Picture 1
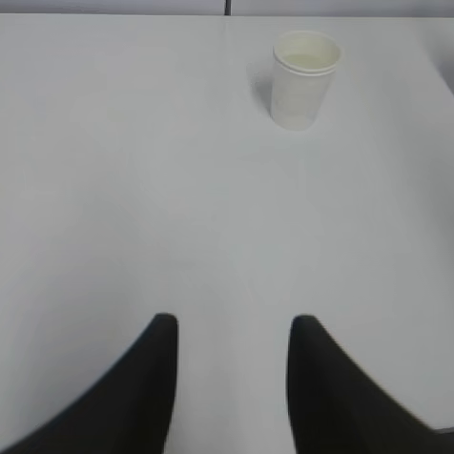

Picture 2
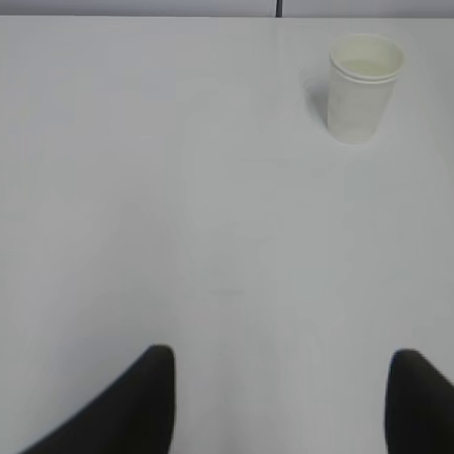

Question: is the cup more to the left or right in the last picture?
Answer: right

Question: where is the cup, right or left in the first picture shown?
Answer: right

